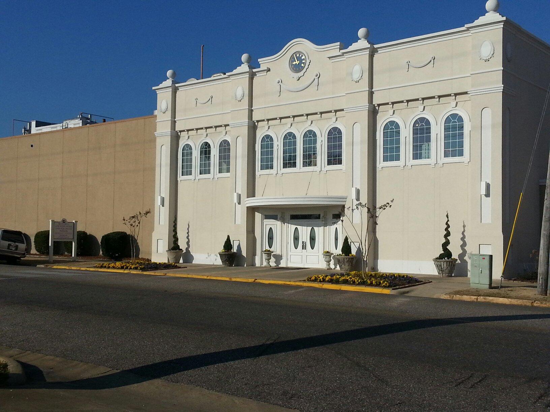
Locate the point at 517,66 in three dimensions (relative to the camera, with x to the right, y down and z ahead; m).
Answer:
(8.43, -4.84, 20.25)

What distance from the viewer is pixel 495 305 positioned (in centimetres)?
1323

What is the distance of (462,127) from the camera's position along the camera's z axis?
20344mm

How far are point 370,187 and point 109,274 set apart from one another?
404 inches

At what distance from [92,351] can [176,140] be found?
20.7 m

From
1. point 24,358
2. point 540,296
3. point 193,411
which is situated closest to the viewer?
point 193,411

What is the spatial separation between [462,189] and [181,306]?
11.8 m

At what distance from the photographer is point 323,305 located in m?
12.8

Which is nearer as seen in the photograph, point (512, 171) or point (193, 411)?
point (193, 411)

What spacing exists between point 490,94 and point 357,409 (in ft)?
52.6

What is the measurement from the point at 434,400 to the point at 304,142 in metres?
18.8

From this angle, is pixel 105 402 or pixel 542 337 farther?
pixel 542 337

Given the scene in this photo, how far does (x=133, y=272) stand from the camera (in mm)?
22953

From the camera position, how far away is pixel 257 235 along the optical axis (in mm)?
25547

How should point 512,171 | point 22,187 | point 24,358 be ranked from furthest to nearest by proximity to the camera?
point 22,187
point 512,171
point 24,358

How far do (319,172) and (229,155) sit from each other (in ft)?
16.7

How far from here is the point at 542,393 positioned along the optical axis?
6.25 metres

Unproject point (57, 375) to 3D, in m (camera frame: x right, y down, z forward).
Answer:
(-2.90, 2.26, 7.75)

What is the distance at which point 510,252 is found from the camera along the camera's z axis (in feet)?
63.4

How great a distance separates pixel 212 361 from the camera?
7.93m

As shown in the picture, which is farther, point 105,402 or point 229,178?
point 229,178

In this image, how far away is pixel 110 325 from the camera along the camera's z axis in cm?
1048

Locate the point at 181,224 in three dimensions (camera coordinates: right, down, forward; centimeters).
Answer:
(-452, 89, 2809)
